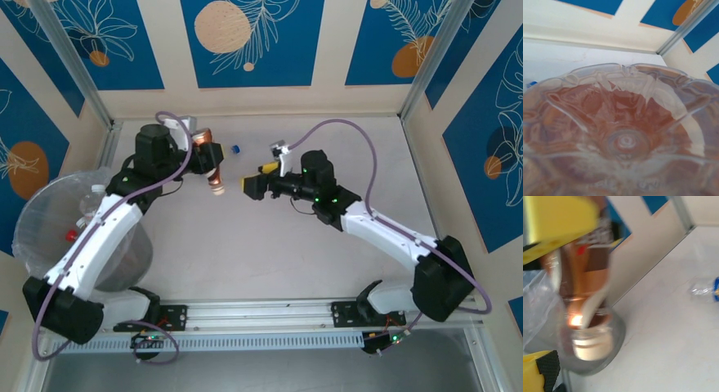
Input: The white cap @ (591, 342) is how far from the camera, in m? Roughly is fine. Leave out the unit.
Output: 0.15
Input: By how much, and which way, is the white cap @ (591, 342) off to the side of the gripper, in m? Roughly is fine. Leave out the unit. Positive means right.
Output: -0.04
